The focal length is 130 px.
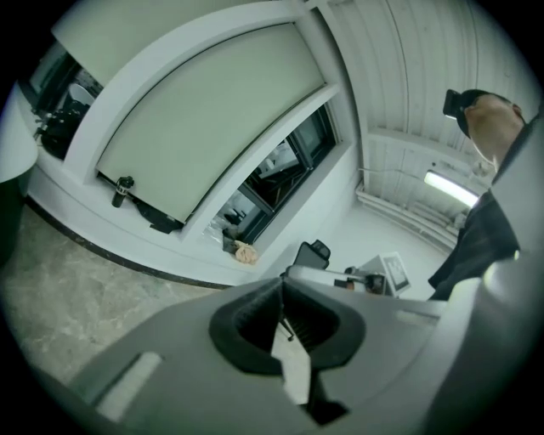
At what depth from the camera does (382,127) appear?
1130 millimetres

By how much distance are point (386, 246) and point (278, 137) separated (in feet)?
7.936

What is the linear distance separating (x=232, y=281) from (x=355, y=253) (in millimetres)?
2055

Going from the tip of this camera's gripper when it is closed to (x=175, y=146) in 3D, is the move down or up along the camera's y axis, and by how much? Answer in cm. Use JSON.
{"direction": "up", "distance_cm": 46.3}

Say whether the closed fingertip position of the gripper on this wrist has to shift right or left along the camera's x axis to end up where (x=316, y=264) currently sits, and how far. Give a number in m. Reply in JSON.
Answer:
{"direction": "right", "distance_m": 0.518}

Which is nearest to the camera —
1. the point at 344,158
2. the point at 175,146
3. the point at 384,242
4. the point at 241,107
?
the point at 175,146

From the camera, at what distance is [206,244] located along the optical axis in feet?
3.285

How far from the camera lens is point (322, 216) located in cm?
178.5

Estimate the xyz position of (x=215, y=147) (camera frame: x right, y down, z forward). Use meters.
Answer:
(-0.395, -0.448, 0.741)

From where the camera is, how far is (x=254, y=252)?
1.336 m

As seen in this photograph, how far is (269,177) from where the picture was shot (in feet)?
6.012

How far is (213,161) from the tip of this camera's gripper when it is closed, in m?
0.895

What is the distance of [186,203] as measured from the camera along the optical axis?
0.780 metres

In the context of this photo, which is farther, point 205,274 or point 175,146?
point 205,274

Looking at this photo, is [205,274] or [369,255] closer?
[205,274]

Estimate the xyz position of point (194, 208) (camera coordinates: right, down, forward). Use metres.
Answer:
(-0.585, -0.046, 0.831)

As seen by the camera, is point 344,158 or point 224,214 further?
point 224,214

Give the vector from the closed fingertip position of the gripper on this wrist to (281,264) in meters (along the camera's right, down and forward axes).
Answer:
(0.084, 0.651, 1.623)

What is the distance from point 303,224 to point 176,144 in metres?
1.446

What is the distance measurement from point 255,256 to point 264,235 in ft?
0.844

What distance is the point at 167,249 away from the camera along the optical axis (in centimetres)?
70.5

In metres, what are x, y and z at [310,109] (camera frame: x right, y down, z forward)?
(0.294, -0.883, 0.863)

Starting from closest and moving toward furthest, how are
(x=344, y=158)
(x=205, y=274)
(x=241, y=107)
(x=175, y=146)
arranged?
1. (x=175, y=146)
2. (x=241, y=107)
3. (x=205, y=274)
4. (x=344, y=158)

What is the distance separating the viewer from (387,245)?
1.792 m

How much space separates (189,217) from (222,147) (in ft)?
1.843

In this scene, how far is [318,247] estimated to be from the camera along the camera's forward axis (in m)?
1.546

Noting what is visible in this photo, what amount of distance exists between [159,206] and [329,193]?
5.788 ft
